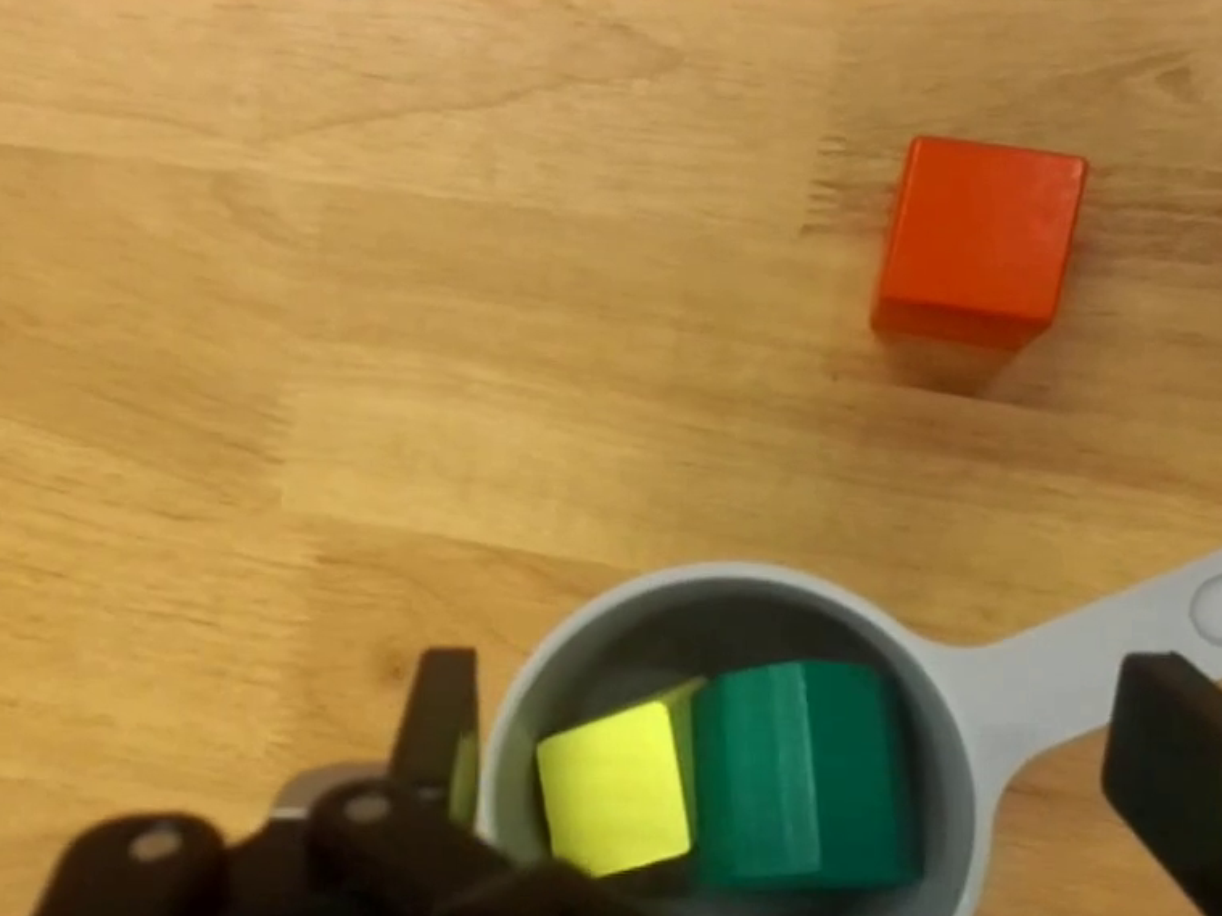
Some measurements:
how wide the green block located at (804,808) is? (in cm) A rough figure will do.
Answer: 4 centimetres, roughly.
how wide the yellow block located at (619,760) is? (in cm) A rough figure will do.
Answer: 3 centimetres, roughly.
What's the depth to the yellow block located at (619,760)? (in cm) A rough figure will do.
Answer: It's roughly 22 centimetres from the lens.
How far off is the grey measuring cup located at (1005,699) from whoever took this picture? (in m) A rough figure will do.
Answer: Close to 0.19 metres.
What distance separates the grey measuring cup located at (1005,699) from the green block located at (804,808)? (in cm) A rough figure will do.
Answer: The distance is about 4 centimetres.
